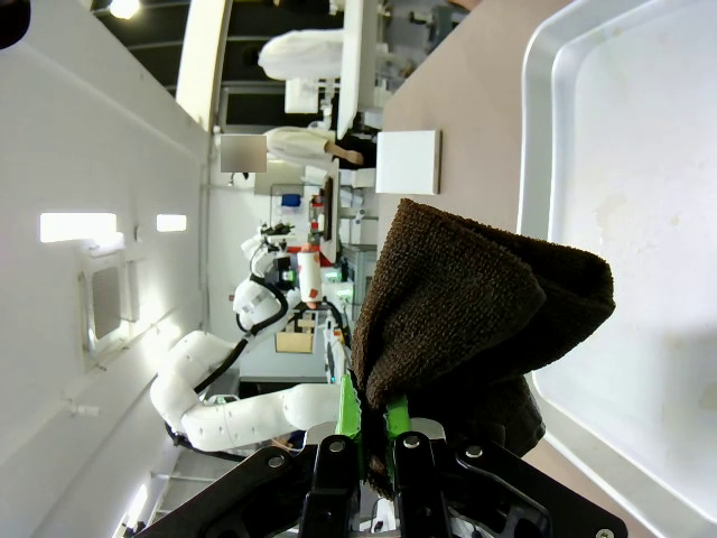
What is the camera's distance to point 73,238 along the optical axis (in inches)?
90.09

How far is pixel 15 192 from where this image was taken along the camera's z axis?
5.324 feet

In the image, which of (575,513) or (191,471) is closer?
(575,513)

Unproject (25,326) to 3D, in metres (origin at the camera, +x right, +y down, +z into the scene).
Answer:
(-1.883, 0.281, 1.747)

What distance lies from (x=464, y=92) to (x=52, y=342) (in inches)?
103.19

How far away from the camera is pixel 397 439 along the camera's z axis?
100 millimetres

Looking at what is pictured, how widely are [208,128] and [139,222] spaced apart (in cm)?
234.5

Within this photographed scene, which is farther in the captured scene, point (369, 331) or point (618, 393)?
point (618, 393)

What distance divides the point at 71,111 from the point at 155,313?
2.281 meters

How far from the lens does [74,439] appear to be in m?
2.140

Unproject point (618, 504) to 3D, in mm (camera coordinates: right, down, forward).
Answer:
(192, 169, 225)

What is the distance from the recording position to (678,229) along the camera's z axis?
0.657 feet

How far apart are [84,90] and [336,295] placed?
2.281m

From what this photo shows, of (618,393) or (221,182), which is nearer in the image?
(618,393)

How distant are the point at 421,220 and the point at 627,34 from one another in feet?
0.857

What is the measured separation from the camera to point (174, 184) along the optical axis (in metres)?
4.247

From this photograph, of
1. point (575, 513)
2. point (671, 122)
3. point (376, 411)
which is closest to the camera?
point (575, 513)

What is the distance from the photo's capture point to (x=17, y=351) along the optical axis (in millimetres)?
1657

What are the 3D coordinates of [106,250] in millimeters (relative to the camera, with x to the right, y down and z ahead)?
(-1964, -205, 2775)

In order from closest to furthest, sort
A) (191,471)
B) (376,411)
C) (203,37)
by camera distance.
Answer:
(376,411), (191,471), (203,37)

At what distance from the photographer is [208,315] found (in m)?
5.586

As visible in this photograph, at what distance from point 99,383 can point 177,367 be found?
235.0 cm

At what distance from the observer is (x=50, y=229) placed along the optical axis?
200.6cm
